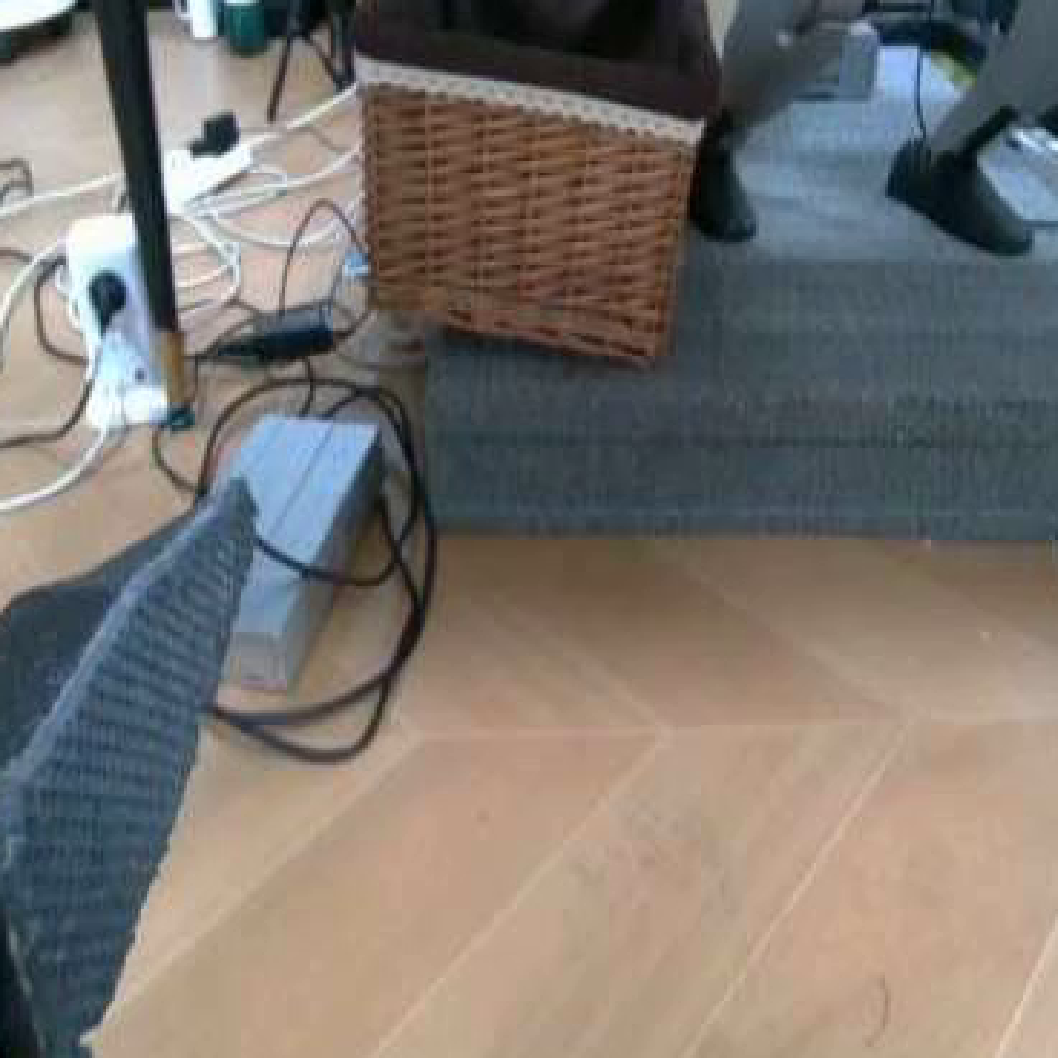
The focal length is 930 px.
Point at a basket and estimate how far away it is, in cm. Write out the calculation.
Pixel: (536, 133)
Opposite edges: (363, 109), (693, 160)
Apparent size = sqrt((693 - 363)**2 + (160 - 109)**2) = 334 px
Actual size ~ 29.0 cm
Depth = focal length * actual size / apparent size = 930 * 29.0 / 334 = 80.7 cm
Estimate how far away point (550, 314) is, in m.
0.88
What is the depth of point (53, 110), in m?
1.84
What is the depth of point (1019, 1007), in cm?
58.9
